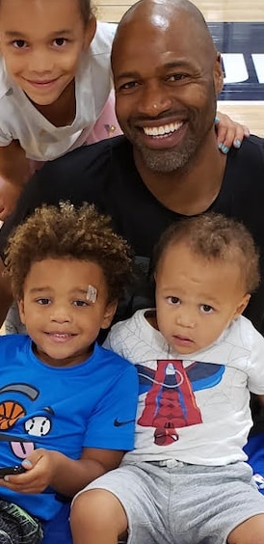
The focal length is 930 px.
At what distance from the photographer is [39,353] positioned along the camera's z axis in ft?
5.58

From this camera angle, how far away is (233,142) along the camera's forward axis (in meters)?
1.74

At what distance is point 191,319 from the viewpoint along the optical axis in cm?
161

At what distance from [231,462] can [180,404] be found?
132mm

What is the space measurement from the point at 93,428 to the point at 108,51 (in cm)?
87

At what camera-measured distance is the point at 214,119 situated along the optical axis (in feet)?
5.66

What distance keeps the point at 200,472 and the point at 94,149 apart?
2.10ft

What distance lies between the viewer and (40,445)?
5.30 feet

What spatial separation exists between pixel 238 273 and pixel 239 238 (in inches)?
2.4

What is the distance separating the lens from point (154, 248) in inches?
67.4

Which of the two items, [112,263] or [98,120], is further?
[98,120]

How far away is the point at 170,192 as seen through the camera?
1.72m

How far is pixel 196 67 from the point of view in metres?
1.64

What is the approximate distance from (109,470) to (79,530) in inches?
6.6

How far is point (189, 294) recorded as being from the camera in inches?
63.6

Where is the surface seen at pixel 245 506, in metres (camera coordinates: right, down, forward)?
(0.18, 0.38, 1.53)

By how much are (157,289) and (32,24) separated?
60 cm

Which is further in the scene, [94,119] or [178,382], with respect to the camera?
[94,119]

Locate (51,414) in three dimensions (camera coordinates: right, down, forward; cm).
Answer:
(-14, 25, 163)

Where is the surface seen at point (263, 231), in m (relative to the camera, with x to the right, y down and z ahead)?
(0.24, -0.07, 1.73)

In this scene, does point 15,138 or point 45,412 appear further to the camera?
point 15,138
